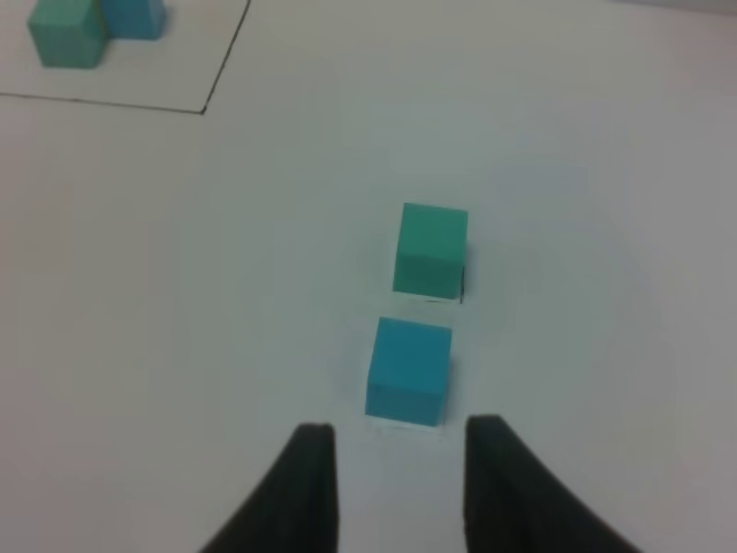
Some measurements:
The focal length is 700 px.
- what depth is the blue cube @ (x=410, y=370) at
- ~36.4 centimeters
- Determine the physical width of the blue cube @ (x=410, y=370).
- ~4.0 centimeters
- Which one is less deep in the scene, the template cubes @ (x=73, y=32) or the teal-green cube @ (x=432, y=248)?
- the teal-green cube
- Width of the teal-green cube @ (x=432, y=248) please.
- ~4.0 centimeters
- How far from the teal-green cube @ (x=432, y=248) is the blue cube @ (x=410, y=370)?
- ~8.4 centimeters
